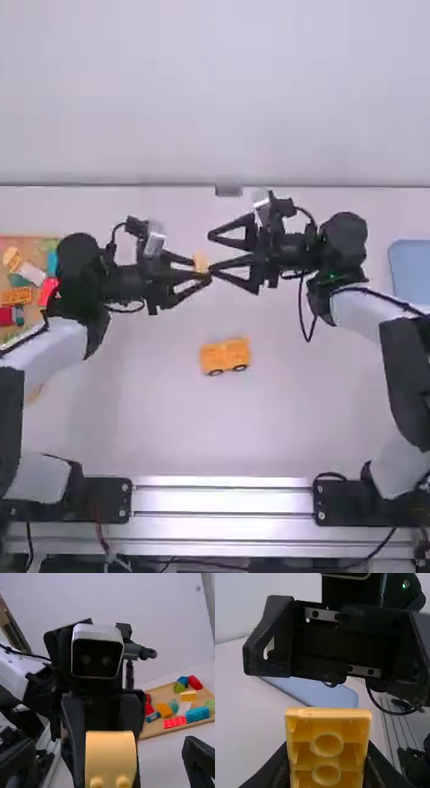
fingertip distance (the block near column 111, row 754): 12 millimeters
